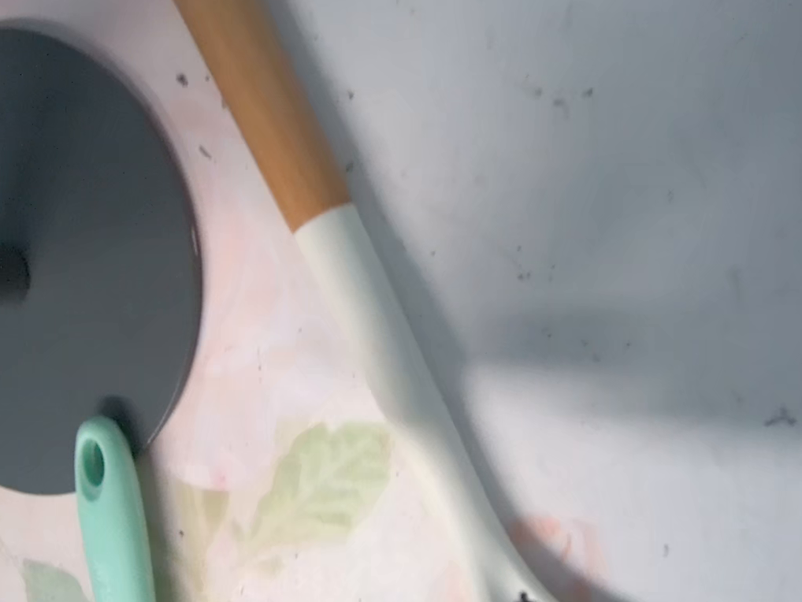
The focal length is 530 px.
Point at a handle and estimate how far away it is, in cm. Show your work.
Pixel: (111, 513)
Edge pixels: (94, 594), (153, 585)
Apparent span = √((153 - 94)² + (594 - 585)²) = 60 px
True span ≈ 1.9 cm
Depth = focal length × true span / apparent span = 530 × 1.9 / 60 = 16.8 cm
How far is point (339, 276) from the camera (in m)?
0.136
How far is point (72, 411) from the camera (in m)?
0.178
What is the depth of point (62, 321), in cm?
17.5
